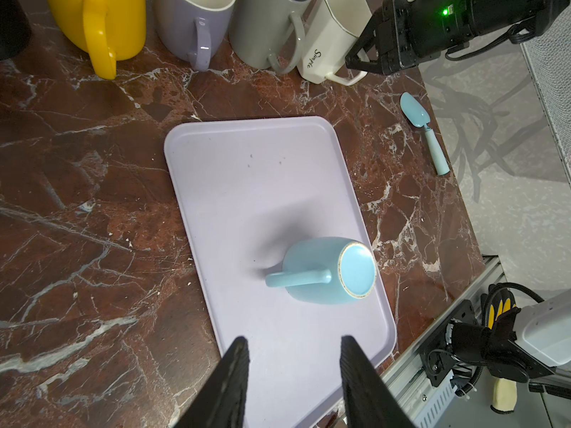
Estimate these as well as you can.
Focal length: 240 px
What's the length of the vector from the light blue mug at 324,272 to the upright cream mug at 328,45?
0.291 meters
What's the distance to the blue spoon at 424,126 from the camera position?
0.557 meters
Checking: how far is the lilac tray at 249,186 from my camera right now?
0.333 meters
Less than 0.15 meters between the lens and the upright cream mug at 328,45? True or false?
False
